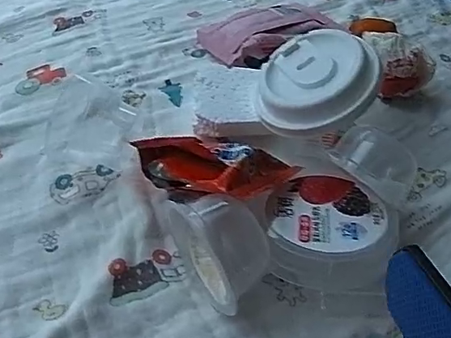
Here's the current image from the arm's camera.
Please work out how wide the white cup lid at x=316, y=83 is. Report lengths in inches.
Around 3.2 in
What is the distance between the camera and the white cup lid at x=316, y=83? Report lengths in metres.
Around 0.314 m
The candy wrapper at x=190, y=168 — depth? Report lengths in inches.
Around 11.1 in
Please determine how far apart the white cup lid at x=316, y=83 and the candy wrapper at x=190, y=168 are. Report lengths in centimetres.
Around 10.2 cm
